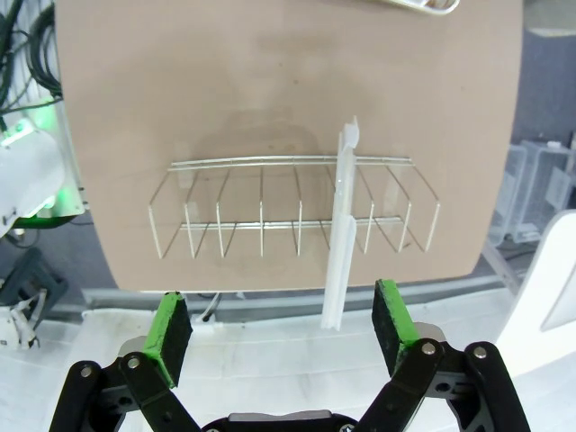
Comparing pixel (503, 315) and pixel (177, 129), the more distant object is pixel (503, 315).
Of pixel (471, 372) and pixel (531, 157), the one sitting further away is pixel (531, 157).
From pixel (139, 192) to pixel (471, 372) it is 0.416 m.
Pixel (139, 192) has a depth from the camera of 0.400 m.
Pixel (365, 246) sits 0.438 m from the camera.
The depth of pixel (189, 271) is 0.459 m.
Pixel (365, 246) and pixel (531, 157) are 1.366 m apart.
